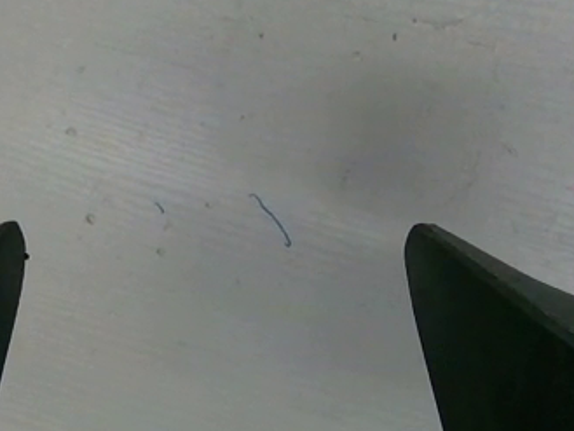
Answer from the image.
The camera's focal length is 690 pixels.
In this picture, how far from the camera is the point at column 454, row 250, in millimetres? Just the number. 128
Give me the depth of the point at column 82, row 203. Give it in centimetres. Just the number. 27.0
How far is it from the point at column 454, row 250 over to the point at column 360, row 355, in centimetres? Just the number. 14.3
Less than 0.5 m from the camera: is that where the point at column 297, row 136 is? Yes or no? yes
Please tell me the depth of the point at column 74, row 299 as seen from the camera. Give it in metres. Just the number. 0.283
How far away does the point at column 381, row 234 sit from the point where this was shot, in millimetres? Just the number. 250
